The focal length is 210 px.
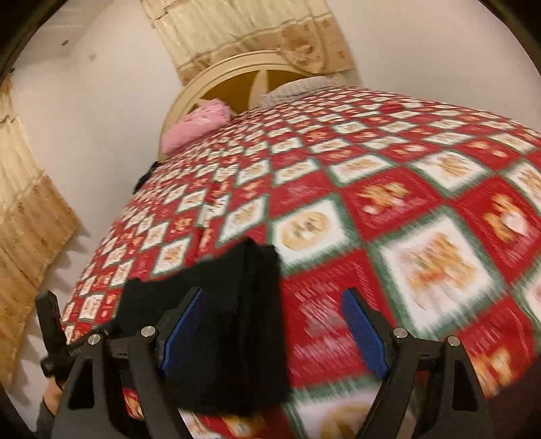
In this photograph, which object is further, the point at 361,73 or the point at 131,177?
the point at 131,177

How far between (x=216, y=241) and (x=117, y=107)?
2286mm

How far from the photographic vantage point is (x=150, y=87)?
1.358 m

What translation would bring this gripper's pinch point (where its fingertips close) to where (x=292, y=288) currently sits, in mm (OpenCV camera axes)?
(16, 12, 45)

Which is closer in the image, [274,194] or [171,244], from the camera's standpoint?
[274,194]

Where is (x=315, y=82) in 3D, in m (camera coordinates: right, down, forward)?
(0.321, -1.127, 1.239)

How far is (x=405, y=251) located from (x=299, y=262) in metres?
0.094

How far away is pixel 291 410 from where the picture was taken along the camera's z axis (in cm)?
10.9

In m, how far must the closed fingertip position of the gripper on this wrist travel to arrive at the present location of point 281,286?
0.053

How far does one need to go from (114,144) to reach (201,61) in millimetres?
1291

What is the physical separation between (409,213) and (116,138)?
8.308ft

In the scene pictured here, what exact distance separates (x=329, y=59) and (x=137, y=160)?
2.141m

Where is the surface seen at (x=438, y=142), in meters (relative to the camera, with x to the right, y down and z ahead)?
(0.262, -0.142, 0.226)

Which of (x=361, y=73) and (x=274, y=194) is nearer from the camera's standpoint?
(x=274, y=194)

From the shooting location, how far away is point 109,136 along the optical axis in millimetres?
1572

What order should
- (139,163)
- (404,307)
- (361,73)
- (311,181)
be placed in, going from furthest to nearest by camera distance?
(139,163)
(361,73)
(311,181)
(404,307)

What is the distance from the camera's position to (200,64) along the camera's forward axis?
4.207ft

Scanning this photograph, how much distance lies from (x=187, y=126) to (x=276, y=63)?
2.986 feet

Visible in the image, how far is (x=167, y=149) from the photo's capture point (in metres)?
1.375

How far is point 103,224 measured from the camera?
4.769 ft

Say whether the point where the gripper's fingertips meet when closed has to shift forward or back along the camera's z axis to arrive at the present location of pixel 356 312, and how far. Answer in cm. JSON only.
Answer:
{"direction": "back", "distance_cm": 3.4}

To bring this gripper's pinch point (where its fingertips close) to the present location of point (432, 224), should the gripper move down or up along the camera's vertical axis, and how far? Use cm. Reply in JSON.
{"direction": "up", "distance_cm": 4.3}

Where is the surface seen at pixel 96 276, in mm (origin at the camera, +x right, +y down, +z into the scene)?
(-564, 140, 474)

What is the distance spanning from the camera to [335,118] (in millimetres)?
606

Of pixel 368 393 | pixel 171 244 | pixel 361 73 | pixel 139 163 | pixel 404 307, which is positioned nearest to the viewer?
pixel 368 393

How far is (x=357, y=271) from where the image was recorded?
0.501ft

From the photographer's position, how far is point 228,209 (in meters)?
0.383
